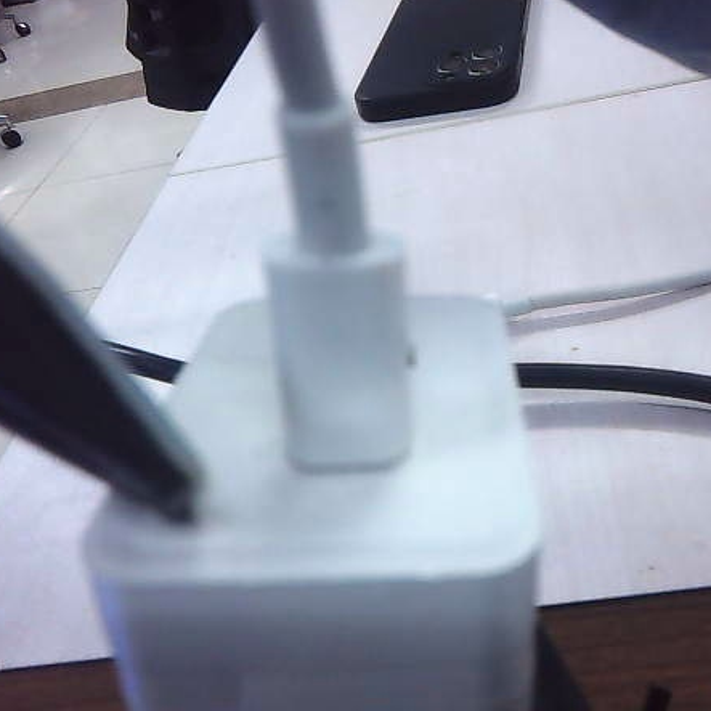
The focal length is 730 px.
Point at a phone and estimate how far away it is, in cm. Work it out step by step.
Location: (450, 52)
Endpoints: (373, 57), (524, 35)
Size in pixels = sqrt((524 - 373)**2 + (57 - 35)**2) = 153 px
Actual size ~ 8.5 cm
Depth = focal length * actual size / size in pixels = 730 * 8.5 / 153 = 40.6 cm
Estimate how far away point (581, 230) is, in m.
0.27
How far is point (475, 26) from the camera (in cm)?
41.4
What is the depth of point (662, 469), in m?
0.19
